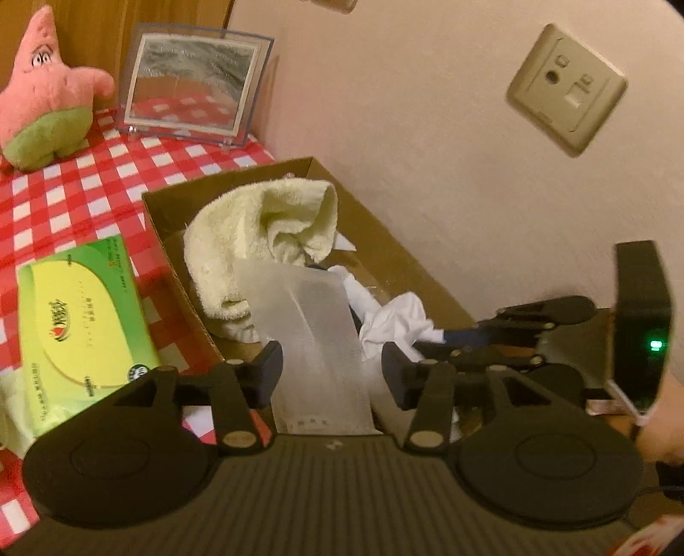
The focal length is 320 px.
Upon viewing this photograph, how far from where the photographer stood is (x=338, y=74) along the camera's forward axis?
0.348 m

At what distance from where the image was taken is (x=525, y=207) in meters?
0.254

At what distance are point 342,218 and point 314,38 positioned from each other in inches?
10.06

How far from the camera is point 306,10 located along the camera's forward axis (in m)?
0.335

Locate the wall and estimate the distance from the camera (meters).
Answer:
[427, 128], 0.297 meters

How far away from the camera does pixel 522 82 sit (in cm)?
20.7

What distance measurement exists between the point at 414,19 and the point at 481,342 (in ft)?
1.053

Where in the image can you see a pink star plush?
[46, 94]

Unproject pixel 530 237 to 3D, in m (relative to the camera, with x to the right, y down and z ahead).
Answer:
(0.185, -0.032, 0.261)

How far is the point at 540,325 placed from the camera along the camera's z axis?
0.642 ft

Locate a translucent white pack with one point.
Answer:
(311, 324)

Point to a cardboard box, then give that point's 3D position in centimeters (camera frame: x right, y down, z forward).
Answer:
[162,213], at (-17.2, -5.7, 28.3)

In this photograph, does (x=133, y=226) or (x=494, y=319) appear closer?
(x=494, y=319)

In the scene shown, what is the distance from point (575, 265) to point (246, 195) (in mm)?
306

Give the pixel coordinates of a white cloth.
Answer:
(397, 321)

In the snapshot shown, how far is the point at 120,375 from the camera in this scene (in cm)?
14.2

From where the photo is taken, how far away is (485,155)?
266 millimetres

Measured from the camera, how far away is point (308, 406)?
18.0 cm

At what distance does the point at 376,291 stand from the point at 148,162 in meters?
0.355

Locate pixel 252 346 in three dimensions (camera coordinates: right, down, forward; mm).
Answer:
(-72, 66, 270)

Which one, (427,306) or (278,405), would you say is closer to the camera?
(278,405)

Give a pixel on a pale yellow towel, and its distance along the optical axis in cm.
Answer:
(265, 218), 27.3 cm
